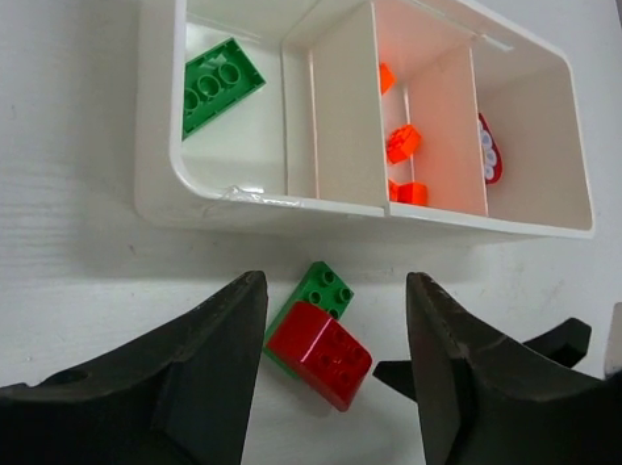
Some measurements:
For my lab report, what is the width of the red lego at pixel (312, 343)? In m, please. 0.033 m
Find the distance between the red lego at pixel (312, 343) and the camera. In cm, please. 27.2 cm
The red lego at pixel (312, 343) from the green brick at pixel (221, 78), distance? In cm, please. 15.3 cm
